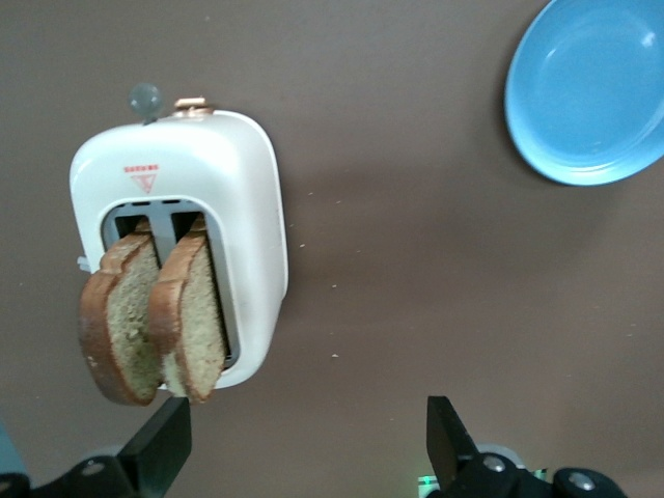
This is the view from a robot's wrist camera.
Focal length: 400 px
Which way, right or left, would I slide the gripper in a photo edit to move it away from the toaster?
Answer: right
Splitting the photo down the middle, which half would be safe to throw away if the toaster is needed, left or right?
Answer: right
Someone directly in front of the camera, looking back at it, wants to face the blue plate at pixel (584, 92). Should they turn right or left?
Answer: left
